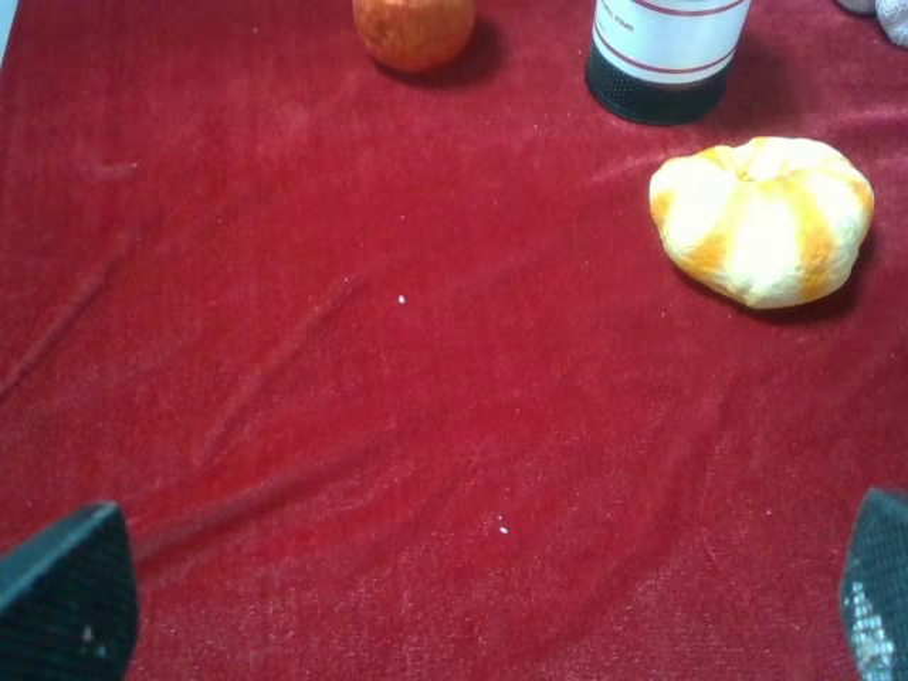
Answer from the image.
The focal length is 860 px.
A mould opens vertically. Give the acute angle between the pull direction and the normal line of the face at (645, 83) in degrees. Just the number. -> 86
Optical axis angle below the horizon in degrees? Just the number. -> 59
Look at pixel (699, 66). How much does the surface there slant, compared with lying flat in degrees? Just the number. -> 88
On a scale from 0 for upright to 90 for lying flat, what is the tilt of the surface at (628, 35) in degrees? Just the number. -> 0
